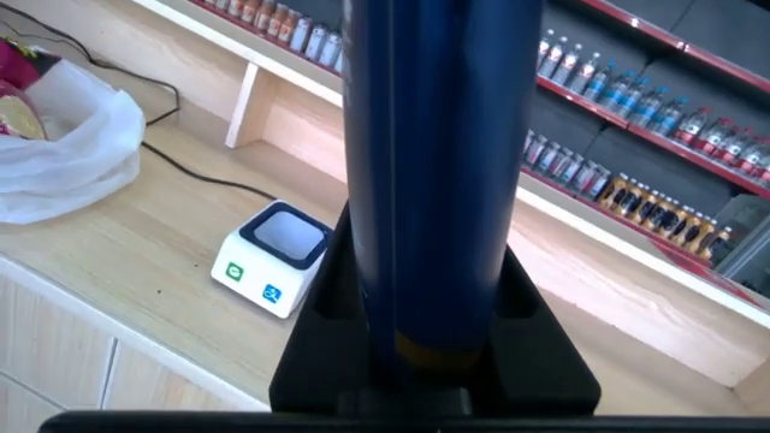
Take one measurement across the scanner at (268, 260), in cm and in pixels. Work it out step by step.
Physical size ≈ 11.6 cm
Opposite edges: (247, 298), (298, 209)
Apparent size = sqrt((298 - 247)^2 + (298 - 209)^2) = 103 px
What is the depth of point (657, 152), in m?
2.083
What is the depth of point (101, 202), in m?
0.438
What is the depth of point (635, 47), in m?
1.931
